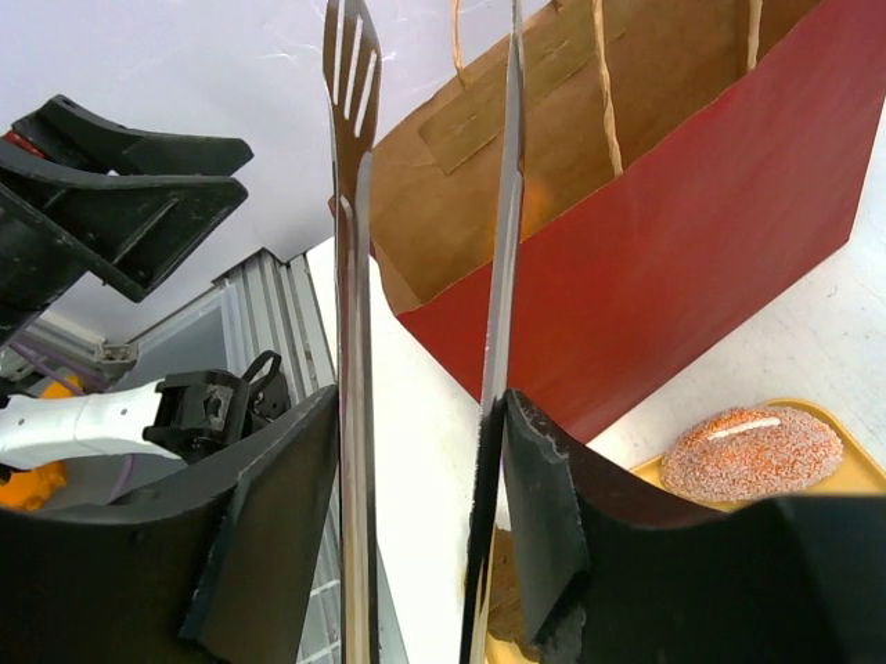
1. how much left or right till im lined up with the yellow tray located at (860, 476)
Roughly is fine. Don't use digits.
Right two hundred ninety-two millimetres
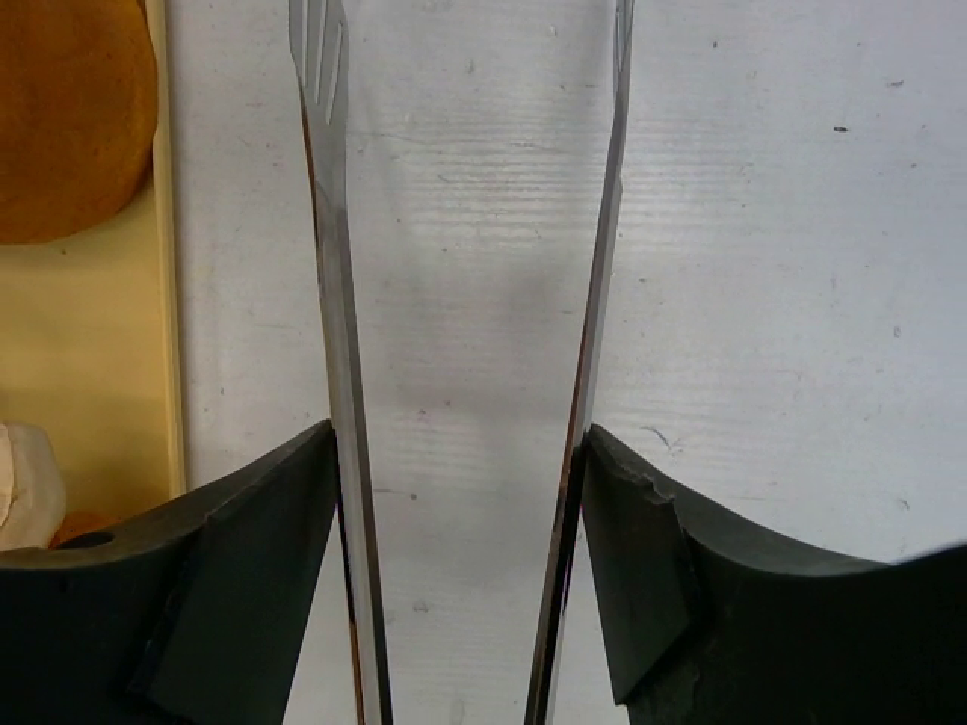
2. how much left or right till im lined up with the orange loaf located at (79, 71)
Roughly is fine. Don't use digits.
Left one hundred ten millimetres
